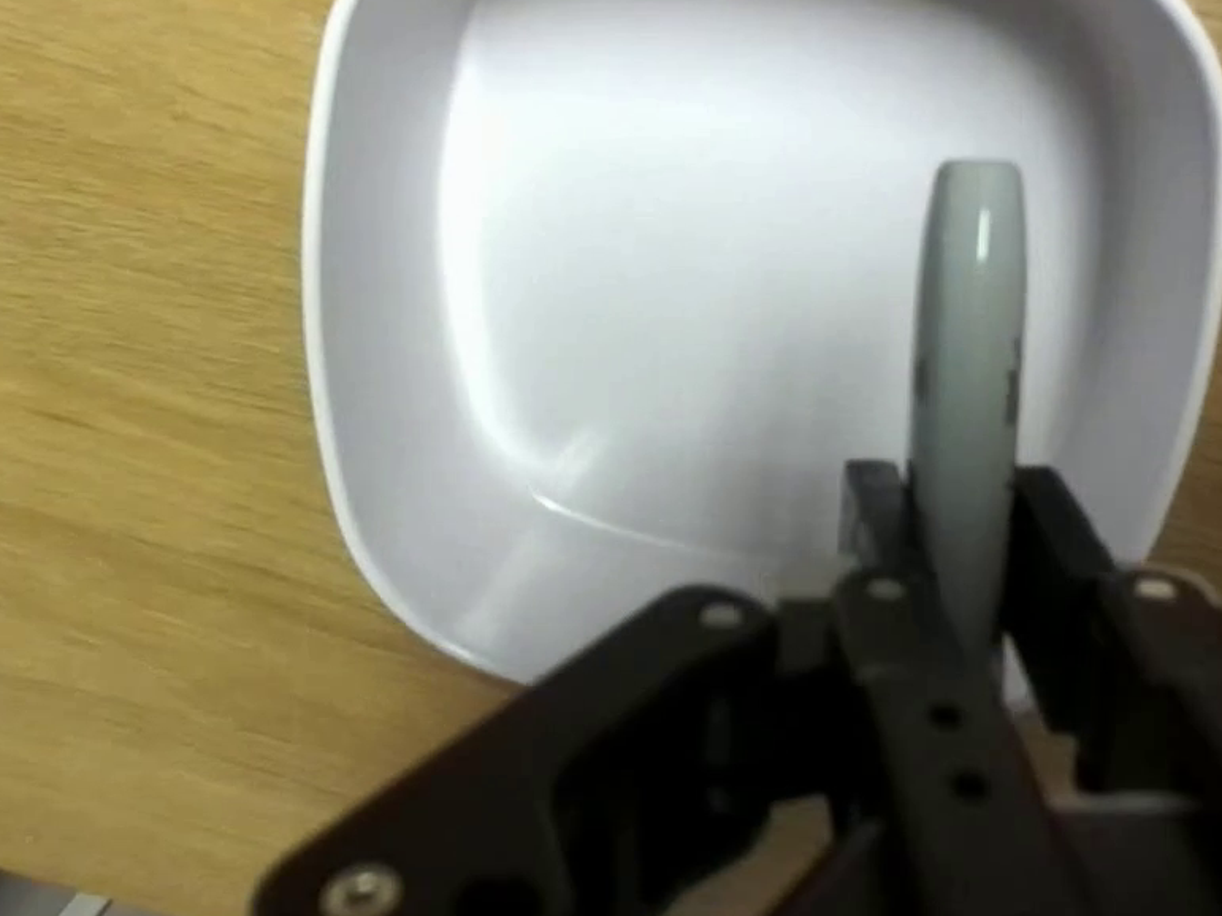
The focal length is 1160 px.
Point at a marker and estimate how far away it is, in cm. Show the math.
Position in the image: (967, 306)
Endpoints: (912, 400), (1018, 406)
Size in pixels = sqrt((1018 - 912)**2 + (406 - 400)**2) = 106 px
Physical size ~ 1.4 cm
Distance from the camera = focal length * physical size / size in pixels = 1160 * 1.4 / 106 = 15.3 cm
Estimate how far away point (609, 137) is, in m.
0.277
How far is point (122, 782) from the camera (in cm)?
37.3
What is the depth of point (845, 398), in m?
0.294
